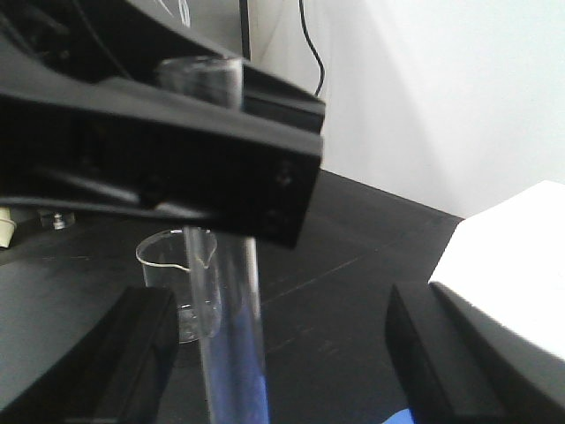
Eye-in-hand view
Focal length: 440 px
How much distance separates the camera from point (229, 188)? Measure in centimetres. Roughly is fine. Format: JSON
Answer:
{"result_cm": 8}
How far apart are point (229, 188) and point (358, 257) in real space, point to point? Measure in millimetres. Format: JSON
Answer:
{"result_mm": 592}
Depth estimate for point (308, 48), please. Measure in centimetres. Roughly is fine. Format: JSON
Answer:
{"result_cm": 93}
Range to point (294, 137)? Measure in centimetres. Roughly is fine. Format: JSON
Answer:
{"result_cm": 8}
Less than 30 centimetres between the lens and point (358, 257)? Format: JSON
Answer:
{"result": false}
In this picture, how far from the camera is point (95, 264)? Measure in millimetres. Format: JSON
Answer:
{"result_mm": 646}
